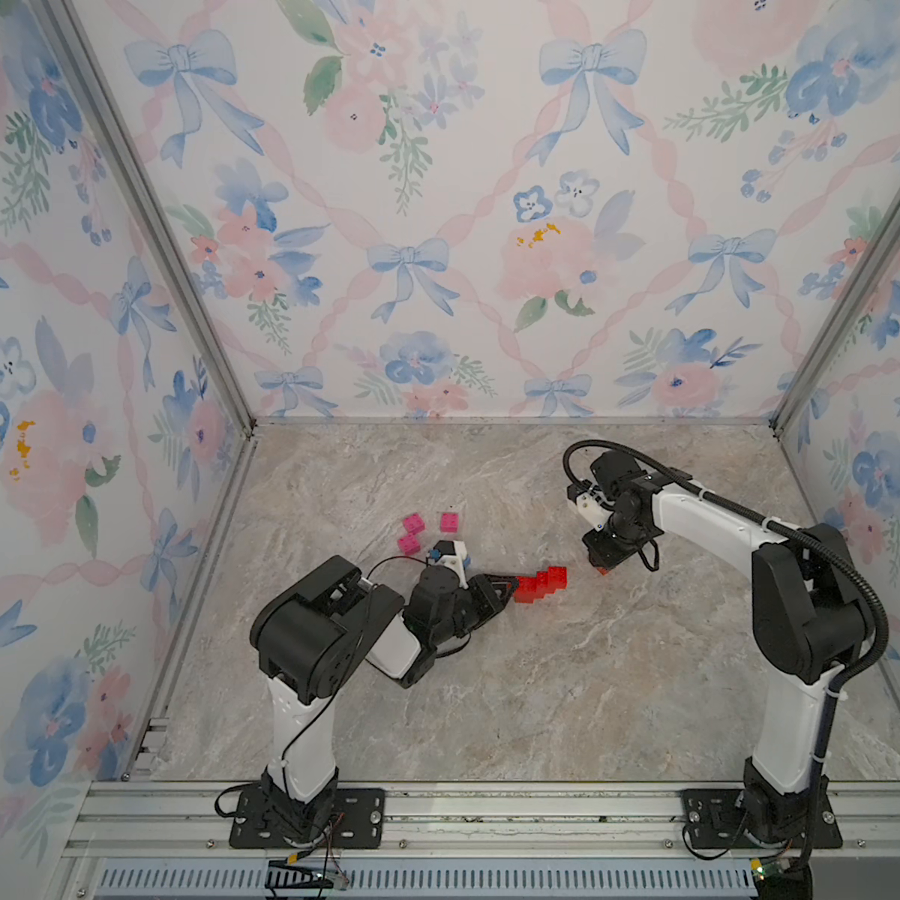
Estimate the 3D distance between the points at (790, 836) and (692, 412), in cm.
82.6
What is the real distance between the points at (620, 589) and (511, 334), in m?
0.527
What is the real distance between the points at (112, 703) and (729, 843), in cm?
88.5
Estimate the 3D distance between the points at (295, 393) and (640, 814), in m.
0.999
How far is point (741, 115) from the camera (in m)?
0.810
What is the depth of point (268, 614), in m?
0.531
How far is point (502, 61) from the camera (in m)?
0.765
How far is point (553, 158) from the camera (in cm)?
85.7
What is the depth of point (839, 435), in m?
1.077
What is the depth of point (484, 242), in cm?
95.4
